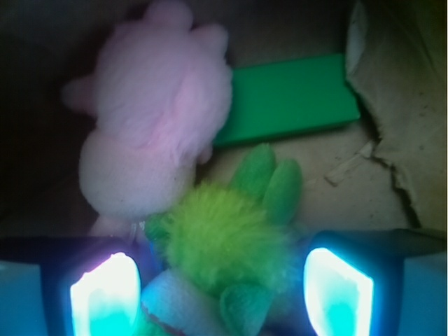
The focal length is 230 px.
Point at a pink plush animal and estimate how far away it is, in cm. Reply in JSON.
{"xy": [156, 94], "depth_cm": 6.6}
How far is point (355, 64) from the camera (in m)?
0.084
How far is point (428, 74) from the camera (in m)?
0.102
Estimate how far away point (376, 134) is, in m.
0.101
